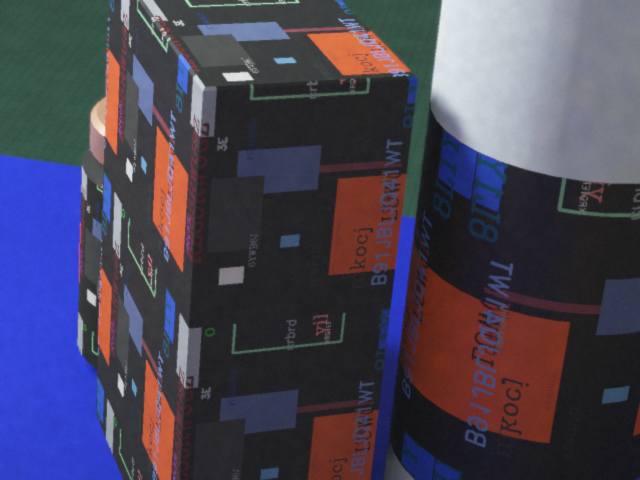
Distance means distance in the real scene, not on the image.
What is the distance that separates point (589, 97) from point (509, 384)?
9.2 cm

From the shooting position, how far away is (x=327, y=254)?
507 mm

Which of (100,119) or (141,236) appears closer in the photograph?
(141,236)

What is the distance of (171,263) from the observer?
51.5 cm

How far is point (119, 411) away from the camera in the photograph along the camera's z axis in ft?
1.958

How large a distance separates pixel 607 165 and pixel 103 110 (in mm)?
218

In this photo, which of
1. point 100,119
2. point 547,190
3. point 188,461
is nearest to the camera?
point 547,190

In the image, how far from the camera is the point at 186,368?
509 millimetres

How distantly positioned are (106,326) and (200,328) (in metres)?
0.108

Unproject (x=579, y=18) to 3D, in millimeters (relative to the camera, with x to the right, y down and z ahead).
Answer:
(67, -57, 458)

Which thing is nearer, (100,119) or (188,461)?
(188,461)

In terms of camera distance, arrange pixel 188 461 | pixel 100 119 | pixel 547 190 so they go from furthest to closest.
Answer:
pixel 100 119 > pixel 188 461 > pixel 547 190

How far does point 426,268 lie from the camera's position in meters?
0.521

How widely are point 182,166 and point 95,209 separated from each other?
0.136 metres

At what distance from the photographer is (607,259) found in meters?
0.489

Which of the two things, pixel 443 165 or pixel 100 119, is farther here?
pixel 100 119

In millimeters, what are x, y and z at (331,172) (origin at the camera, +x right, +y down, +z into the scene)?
(3, -19, 495)

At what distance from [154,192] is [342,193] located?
0.062 meters

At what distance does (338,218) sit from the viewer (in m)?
0.503

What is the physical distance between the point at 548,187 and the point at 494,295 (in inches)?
1.52

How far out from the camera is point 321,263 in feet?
1.666

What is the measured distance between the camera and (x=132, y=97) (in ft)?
1.783

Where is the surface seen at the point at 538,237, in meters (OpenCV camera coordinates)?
(0.060, -0.001, 0.488)
